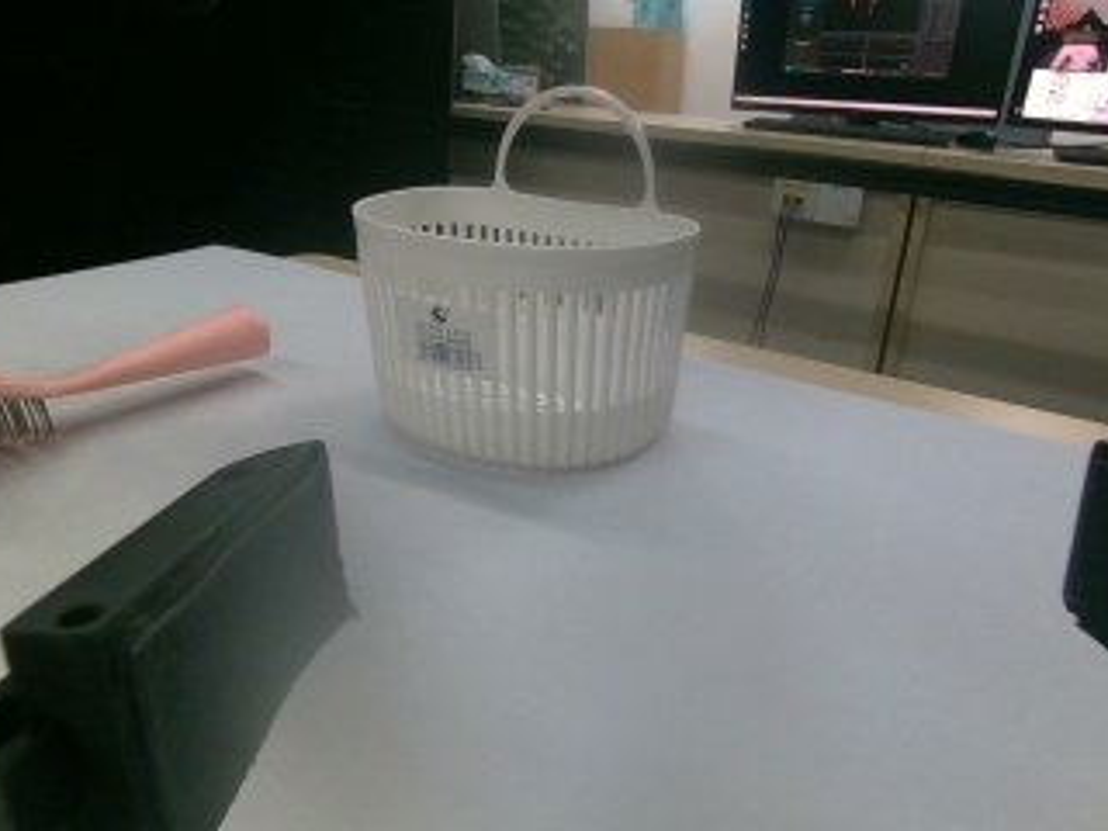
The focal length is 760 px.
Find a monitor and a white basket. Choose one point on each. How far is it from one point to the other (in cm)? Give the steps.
Monitor: at (839, 60), depth ~ 167.4 cm
White basket: at (524, 285), depth ~ 29.0 cm
Offset across the image ~ 89.5 cm
Depth offset = 167.4 - 29.0 = 138.4 cm
Straight-line distance = sqrt(offset across the image**2 + depth offset**2) = sqrt(89.5**2 + 138.4**2) = 164.8 cm
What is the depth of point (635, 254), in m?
0.298
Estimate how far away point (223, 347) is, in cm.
39.5
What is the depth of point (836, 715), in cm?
21.4
